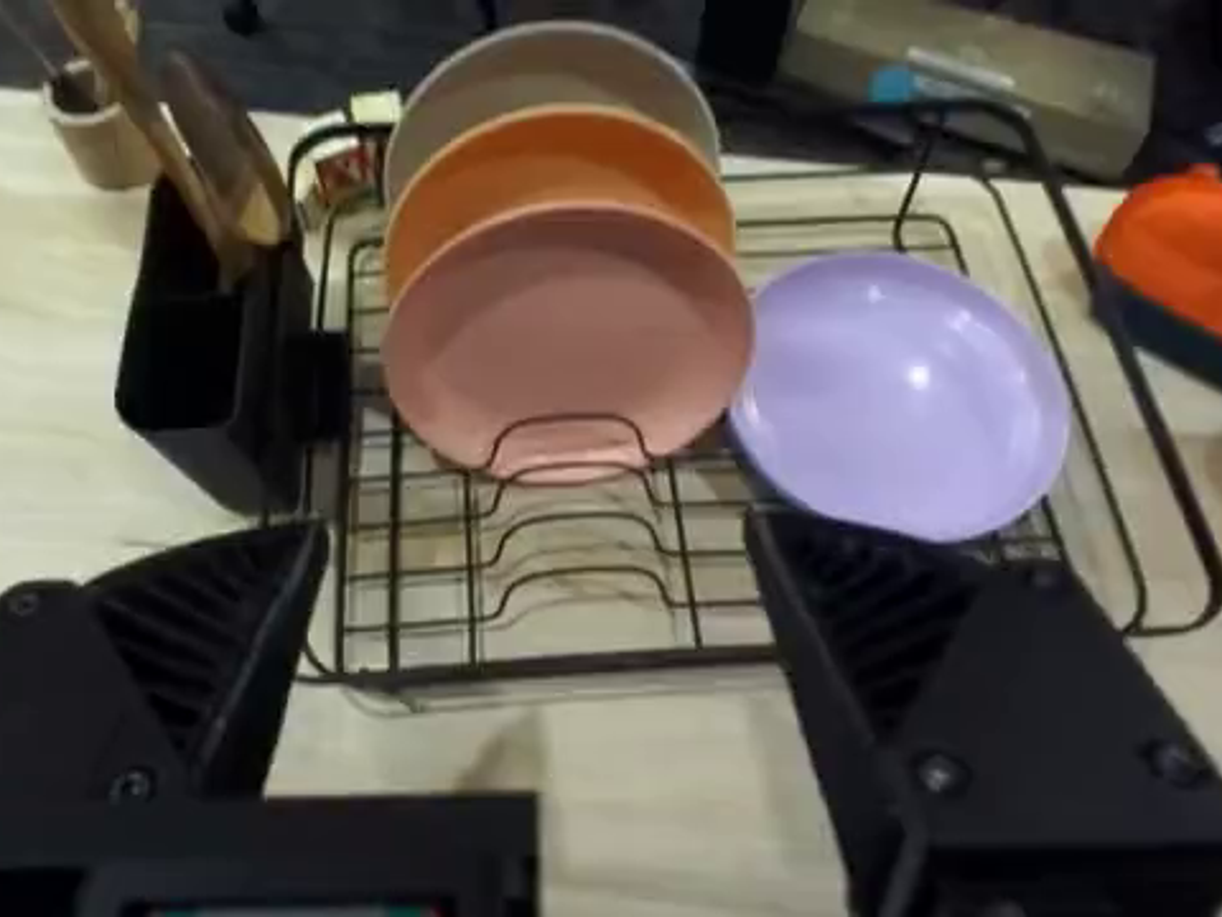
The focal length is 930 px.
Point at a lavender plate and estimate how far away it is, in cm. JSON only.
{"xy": [899, 396], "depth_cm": 50.4}
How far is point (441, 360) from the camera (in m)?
0.458
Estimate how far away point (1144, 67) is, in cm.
175.0
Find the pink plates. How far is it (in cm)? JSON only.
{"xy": [568, 345], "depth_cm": 45.5}
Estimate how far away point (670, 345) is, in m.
0.457
